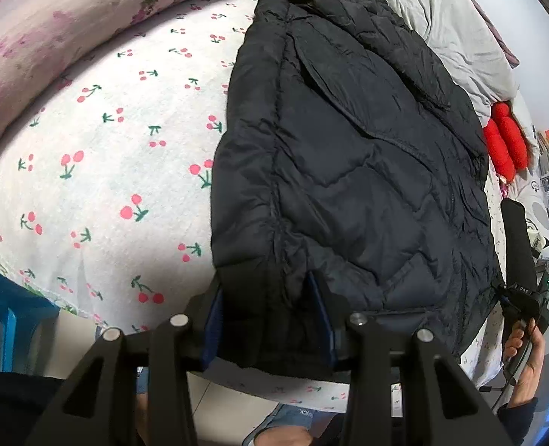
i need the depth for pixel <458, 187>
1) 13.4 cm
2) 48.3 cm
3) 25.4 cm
3

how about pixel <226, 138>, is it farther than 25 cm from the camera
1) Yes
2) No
2

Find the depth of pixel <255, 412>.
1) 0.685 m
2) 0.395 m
2

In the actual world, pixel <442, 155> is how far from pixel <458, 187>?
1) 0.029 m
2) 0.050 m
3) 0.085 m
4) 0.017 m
2

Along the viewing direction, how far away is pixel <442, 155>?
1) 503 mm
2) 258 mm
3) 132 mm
2

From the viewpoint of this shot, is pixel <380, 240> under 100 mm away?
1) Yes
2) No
2

